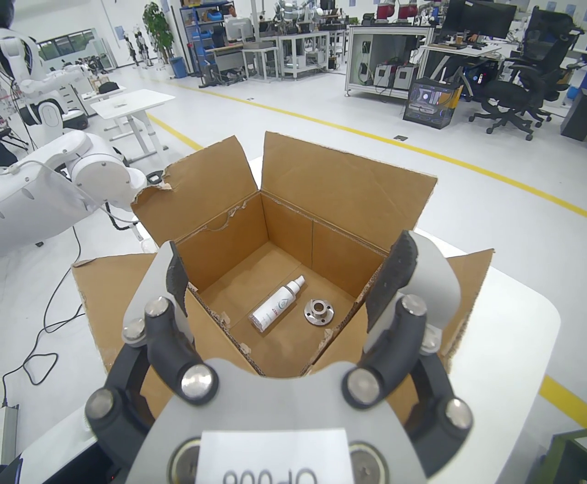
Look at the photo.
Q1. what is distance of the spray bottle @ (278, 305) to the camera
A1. Around 16.5 inches

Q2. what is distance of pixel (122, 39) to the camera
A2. Around 190.3 inches

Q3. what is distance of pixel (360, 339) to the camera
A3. Around 9.4 inches

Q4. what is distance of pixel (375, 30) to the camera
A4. Around 106.3 inches

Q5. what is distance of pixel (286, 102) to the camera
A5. Around 135.0 inches

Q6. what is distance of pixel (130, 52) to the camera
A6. Around 196.5 inches

